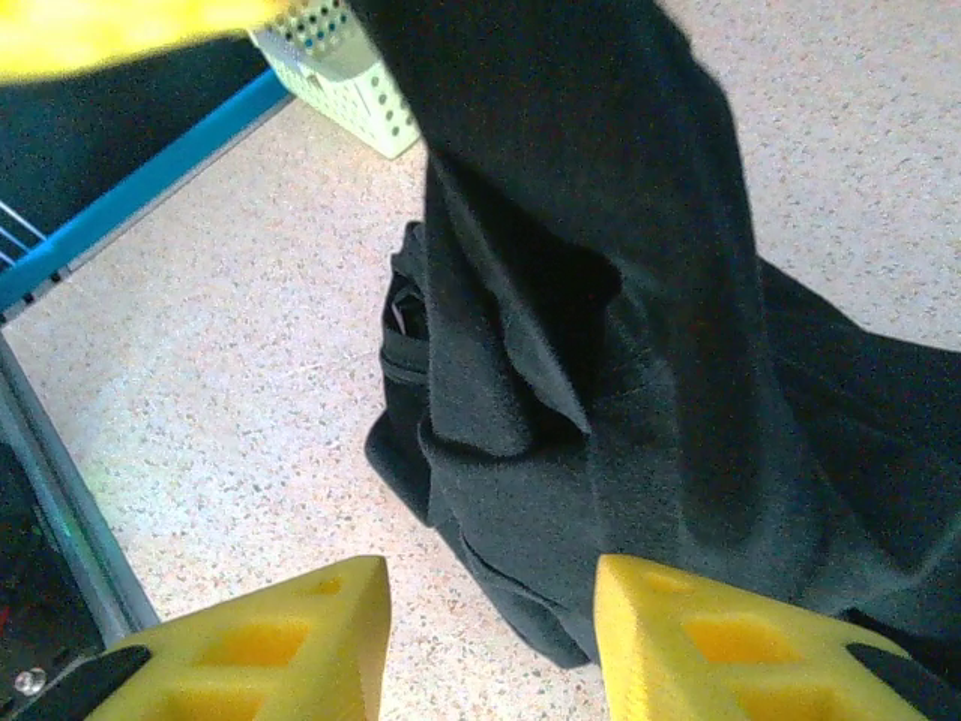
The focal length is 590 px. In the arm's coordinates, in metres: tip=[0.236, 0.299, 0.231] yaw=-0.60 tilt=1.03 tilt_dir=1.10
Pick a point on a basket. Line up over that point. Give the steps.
Basket: at (341, 78)
Going straight down, the gripper lands at: (589, 681)
Gap right in the image ≈ -0.134 m
Gap up in the image ≈ 0.387 m
Image right, in the arm's axes = (cos(yaw), sin(yaw)) = (cos(-0.60), sin(-0.60)) = (0.825, -0.565)
Image up, in the arm's axes = (-sin(yaw), cos(yaw)) = (0.565, 0.825)
Move = gap right * image right + gap up * image up = -0.134 * (0.825, -0.565) + 0.387 * (0.565, 0.825) = (0.108, 0.395) m
Target = tip + move = (0.236, 0.299) + (0.108, 0.395) = (0.344, 0.694) m
Length of the move = sqrt(0.108^2 + 0.395^2) = 0.409 m
Lined up already (within 0.02 m)? 0.409 >= 0.02, so no
